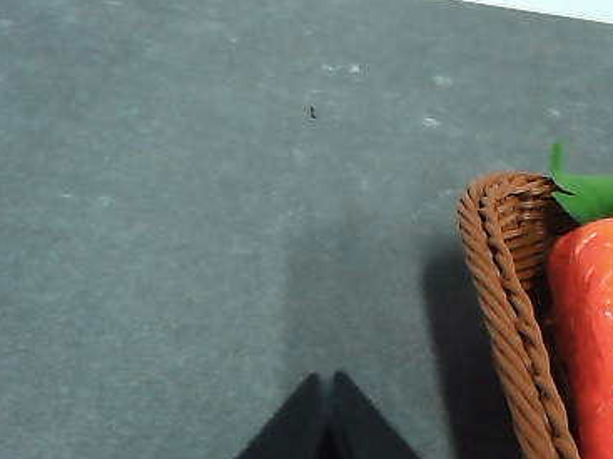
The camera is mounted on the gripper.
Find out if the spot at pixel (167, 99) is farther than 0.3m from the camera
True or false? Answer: True.
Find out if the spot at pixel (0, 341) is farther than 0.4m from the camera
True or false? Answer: False.
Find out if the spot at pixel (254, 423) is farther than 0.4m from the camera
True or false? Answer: False.
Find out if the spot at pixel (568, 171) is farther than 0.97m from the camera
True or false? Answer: False.
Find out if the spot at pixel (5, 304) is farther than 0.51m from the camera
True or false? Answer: False.
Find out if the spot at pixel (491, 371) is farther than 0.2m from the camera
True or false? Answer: True.
